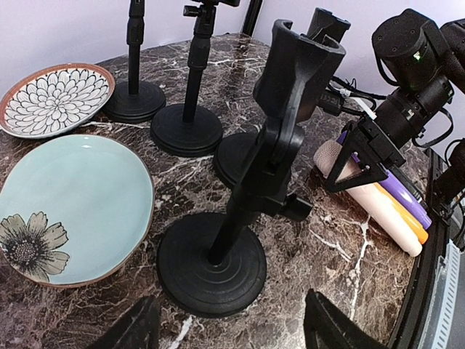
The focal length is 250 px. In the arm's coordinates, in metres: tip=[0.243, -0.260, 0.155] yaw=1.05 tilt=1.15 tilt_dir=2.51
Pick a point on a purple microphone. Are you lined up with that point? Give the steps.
Purple microphone: pixel (393, 185)
Spot straight below the gripper: (194, 334)
Offset right in the image ~ 0.313 m
Offset up in the image ~ 0.202 m
Image right, in the arm's axes = (cos(yaw), sin(yaw)) = (cos(1.05), sin(1.05)) = (0.498, 0.867)
Image up, in the arm's axes = (-sin(yaw), cos(yaw)) = (-0.867, 0.498)
Move = offset right * image right + offset up * image up = 0.313 * (0.498, 0.867) + 0.202 * (-0.867, 0.498) = (-0.019, 0.372) m
Goal = tip + move = (0.243, -0.260) + (-0.019, 0.372) = (0.224, 0.112) m
Length of the move = sqrt((-0.019)**2 + 0.372**2) = 0.372 m
Lined up (within 0.02 m)? 0.372 >= 0.02, so no
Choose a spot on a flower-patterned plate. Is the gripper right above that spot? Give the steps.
Flower-patterned plate: pixel (76, 198)
Spot straight below the gripper: (194, 334)
Offset right in the image ~ -0.146 m
Offset up in the image ~ 0.125 m
Image right, in the arm's axes = (cos(yaw), sin(yaw)) = (cos(1.05), sin(1.05)) = (0.498, 0.867)
Image up, in the arm's axes = (-sin(yaw), cos(yaw)) = (-0.867, 0.498)
Move = offset right * image right + offset up * image up = -0.146 * (0.498, 0.867) + 0.125 * (-0.867, 0.498) = (-0.181, -0.064) m
Goal = tip + move = (0.243, -0.260) + (-0.181, -0.064) = (0.062, -0.324) m
Length of the move = sqrt((-0.181)**2 + (-0.064)**2) = 0.192 m
Lined up (within 0.02 m)? 0.192 >= 0.02, so no
